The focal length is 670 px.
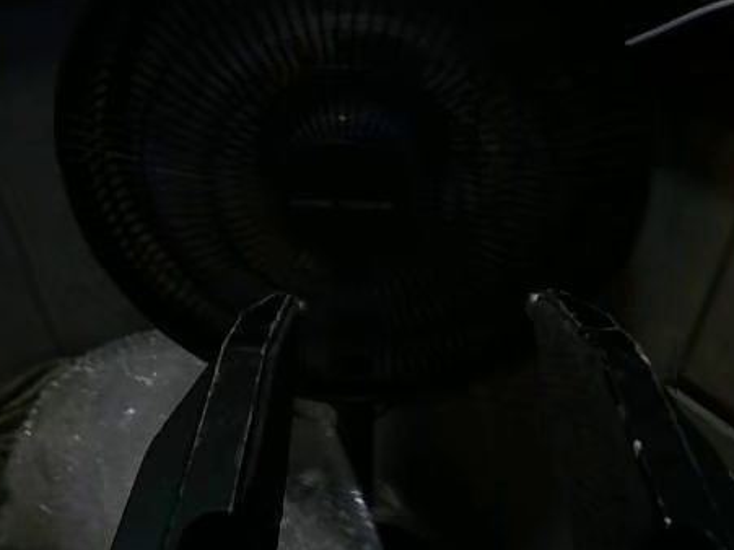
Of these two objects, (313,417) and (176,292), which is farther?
(313,417)

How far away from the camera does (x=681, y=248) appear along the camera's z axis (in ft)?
1.315

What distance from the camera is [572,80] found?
34.9cm

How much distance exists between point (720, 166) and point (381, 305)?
0.208 metres

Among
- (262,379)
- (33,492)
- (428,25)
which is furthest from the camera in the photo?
(33,492)

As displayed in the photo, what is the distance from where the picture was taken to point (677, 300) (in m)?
0.416

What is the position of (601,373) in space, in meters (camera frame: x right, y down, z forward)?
(0.030, 0.012, 0.084)

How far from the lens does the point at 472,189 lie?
0.378 m

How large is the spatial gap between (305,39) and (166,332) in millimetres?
205

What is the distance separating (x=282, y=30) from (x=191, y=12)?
0.158 feet

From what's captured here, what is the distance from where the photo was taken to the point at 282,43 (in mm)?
343

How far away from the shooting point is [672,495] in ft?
0.229

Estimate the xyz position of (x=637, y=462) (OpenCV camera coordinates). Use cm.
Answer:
(3.0, 2.1, 7.4)

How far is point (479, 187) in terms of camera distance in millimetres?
378

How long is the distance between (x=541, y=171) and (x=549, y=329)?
0.288 meters

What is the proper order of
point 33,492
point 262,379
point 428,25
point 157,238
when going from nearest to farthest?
point 262,379 → point 428,25 → point 157,238 → point 33,492

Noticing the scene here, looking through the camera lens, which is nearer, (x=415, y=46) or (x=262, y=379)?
(x=262, y=379)

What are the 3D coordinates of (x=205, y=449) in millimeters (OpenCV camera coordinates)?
(-18, 19, 75)

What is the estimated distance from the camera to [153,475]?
0.073m

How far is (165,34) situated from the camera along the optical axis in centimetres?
34.3

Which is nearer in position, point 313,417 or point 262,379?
point 262,379

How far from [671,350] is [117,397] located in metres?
0.430

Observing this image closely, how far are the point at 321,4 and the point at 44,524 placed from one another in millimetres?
425
